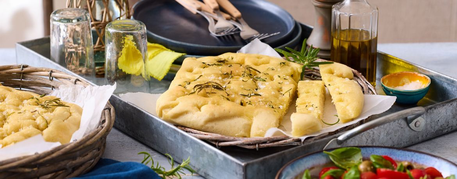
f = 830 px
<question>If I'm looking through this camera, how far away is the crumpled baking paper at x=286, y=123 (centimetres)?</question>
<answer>approximately 117.1 centimetres</answer>
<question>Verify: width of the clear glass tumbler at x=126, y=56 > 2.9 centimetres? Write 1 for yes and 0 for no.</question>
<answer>1</answer>
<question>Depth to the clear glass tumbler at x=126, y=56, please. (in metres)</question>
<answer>approximately 1.313 metres</answer>
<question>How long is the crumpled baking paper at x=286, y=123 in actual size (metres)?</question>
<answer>approximately 0.380 metres</answer>
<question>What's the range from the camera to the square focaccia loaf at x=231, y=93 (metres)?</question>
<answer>approximately 1.188 metres</answer>
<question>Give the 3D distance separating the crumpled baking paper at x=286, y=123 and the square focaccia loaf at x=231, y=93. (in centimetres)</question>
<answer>approximately 9.0 centimetres</answer>
